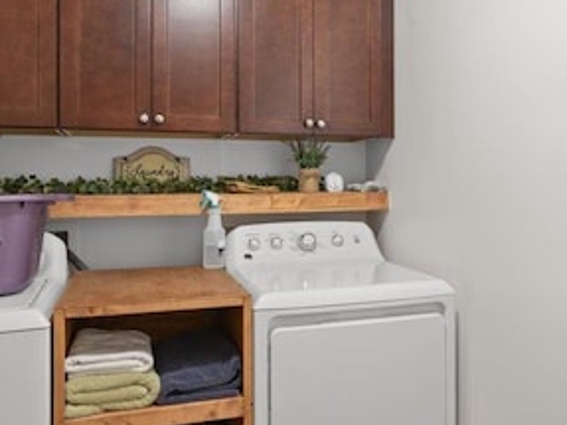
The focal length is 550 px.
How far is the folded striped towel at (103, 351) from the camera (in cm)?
160.4
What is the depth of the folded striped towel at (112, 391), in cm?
154.8
